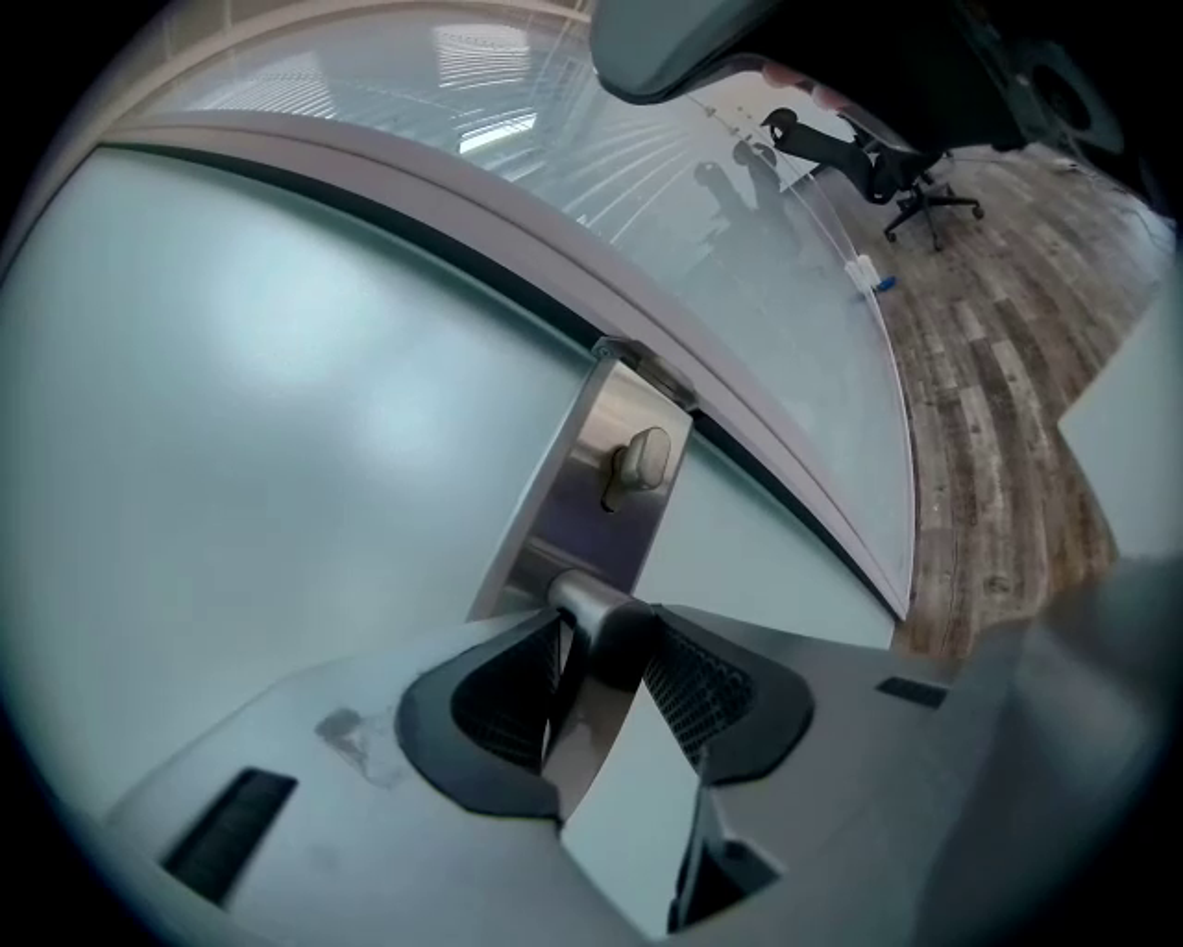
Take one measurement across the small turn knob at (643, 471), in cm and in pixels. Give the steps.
True span ≈ 2.3 cm
Edge pixels: (615, 463), (664, 478)
Span in pixels = √((664 − 615)² + (478 − 463)²) = 51 px
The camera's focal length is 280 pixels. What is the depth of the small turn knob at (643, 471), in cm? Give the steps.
Distance = focal length × true span / span in pixels = 280 × 2.3 / 51 = 12.6 cm
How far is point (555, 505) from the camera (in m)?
0.119
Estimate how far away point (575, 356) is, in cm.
19.4
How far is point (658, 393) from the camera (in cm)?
13.3
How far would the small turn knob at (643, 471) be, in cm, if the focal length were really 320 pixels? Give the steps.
Distance = focal length × true span / span in pixels = 320 × 2.3 / 51 = 14.4 cm
